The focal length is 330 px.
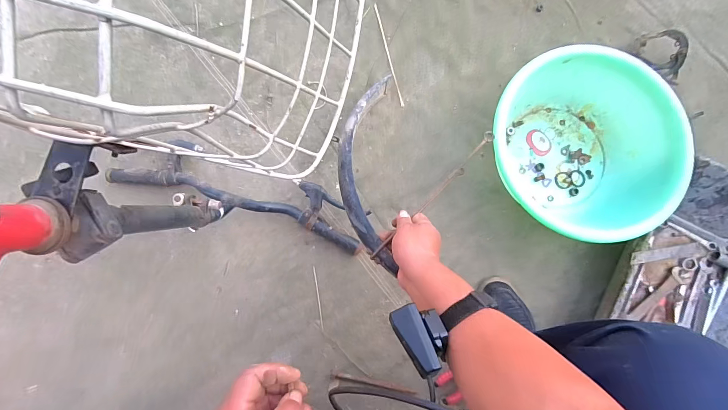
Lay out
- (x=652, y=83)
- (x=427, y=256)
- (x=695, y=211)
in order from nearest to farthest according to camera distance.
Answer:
(x=427, y=256)
(x=652, y=83)
(x=695, y=211)

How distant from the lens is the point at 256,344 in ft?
2.171

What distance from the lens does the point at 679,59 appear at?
693mm

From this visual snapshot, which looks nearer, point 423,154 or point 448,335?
point 448,335

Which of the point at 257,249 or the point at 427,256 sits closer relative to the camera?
the point at 427,256

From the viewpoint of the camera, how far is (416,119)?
706 millimetres

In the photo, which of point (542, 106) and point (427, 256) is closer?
point (427, 256)

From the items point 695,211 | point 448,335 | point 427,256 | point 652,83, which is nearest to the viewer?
point 448,335

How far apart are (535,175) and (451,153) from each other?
0.599 feet

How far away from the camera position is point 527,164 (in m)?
0.707

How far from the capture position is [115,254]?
0.651 m

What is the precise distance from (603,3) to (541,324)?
706 millimetres

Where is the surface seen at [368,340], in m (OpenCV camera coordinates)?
(0.009, 0.268, 0.662)

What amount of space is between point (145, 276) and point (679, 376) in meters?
0.777

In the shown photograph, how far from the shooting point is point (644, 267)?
2.241ft

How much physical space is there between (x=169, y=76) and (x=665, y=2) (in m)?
1.077

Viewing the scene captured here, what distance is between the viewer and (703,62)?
729 mm

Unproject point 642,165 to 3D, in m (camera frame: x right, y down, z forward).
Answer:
(0.542, -0.077, 0.651)

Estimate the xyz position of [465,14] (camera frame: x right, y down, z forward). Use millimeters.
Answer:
(220, -411, 723)

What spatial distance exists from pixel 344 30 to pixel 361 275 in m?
0.520

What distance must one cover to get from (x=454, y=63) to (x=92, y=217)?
2.233 feet

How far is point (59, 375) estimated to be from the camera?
0.630 m

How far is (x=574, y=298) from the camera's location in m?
0.688
